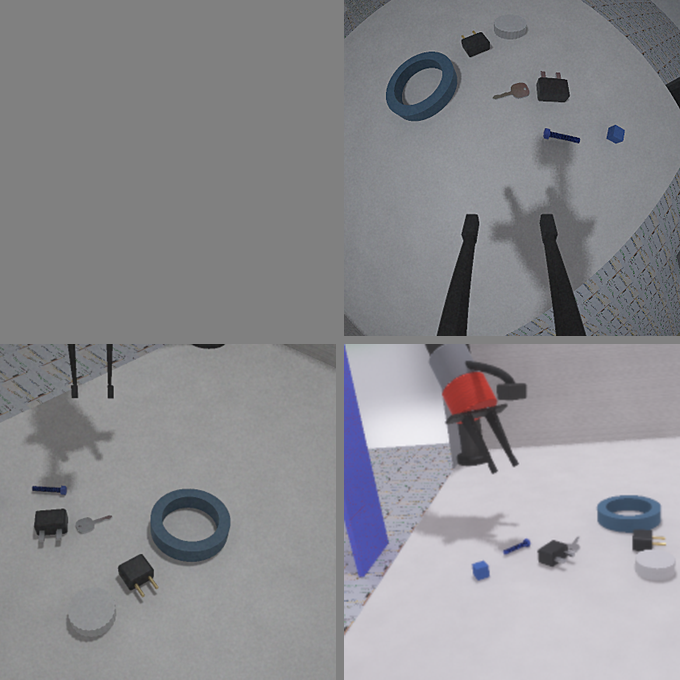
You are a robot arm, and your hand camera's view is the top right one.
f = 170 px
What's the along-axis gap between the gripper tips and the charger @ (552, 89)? Approx. 146 mm.
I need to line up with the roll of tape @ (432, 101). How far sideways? For the roll of tape @ (432, 101): 96 mm to the left.
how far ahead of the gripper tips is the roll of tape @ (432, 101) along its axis That'd be 131 mm.
